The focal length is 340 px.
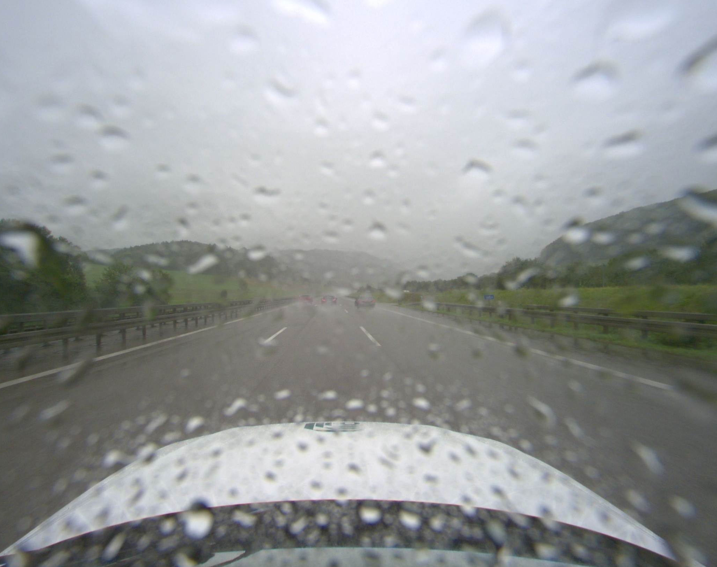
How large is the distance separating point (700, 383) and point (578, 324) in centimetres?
755

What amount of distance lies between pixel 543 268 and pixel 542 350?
239 ft

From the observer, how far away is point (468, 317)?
67.4 ft

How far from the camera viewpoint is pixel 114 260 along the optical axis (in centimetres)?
4736

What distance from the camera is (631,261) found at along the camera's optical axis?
47.4 m

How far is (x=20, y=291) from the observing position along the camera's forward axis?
2960cm

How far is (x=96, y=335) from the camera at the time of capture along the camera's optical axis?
10.0 m

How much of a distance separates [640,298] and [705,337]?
19.3 feet

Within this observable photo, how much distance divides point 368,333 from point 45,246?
93.4 meters

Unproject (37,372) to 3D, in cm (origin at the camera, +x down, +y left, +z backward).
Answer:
(181, 661, -630)

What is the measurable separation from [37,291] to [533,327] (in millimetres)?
44454

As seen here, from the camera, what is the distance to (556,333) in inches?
508

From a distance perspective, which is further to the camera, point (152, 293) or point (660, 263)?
point (660, 263)

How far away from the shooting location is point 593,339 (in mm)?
11218

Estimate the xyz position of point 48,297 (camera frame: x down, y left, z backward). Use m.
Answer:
(1.52, 33.60, -33.50)

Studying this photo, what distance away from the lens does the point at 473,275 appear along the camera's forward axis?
20.1m

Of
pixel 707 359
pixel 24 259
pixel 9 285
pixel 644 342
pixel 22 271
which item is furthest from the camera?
pixel 24 259

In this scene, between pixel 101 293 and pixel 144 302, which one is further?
pixel 144 302

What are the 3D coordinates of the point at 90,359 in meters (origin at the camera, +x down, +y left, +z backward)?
(1.82, 6.52, -7.55)

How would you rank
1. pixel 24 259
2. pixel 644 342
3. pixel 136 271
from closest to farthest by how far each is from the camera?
pixel 644 342, pixel 24 259, pixel 136 271

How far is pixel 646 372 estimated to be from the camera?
6.87 m

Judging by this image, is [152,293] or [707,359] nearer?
[707,359]

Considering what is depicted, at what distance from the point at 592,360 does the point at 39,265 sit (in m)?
51.4
